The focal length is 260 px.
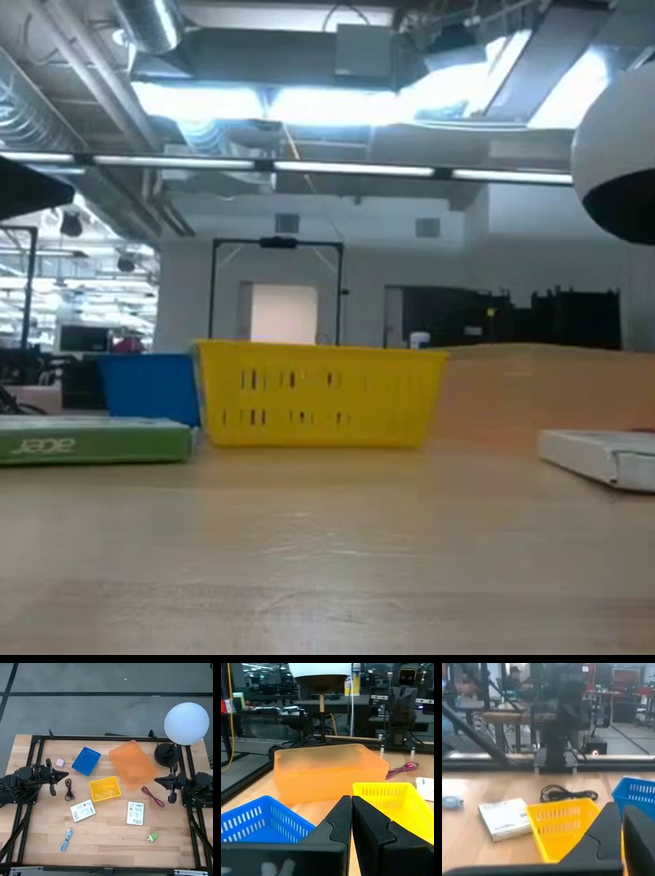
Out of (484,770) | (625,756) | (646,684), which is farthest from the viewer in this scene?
(646,684)

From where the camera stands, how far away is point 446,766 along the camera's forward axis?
2.523 ft

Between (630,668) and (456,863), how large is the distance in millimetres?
4625

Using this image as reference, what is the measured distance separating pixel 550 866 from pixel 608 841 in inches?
1.46

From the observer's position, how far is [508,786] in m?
0.66

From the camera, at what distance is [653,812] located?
430 mm

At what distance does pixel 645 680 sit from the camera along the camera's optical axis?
4.35 meters

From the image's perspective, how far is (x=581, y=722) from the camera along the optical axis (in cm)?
52.2

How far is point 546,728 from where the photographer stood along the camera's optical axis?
577 mm

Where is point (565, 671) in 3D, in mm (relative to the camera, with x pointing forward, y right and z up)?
(580, 39, 214)

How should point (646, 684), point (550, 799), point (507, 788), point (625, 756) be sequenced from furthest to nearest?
point (646, 684) → point (625, 756) → point (507, 788) → point (550, 799)

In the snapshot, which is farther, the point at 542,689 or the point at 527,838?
the point at 542,689

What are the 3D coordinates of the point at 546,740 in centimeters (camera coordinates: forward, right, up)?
(74.4, -0.1, 7.9)

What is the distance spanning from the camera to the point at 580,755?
78.6cm

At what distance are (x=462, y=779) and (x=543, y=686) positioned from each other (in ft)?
1.03

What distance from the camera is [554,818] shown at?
17.08 inches

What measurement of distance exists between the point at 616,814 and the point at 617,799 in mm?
373

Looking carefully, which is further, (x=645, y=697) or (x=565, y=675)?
(x=645, y=697)

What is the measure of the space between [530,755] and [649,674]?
417.0cm

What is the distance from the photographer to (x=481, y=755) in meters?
0.84

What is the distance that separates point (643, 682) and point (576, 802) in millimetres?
4524

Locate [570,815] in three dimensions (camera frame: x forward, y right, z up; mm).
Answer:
(440, 39, -79)

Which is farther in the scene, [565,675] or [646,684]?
[646,684]
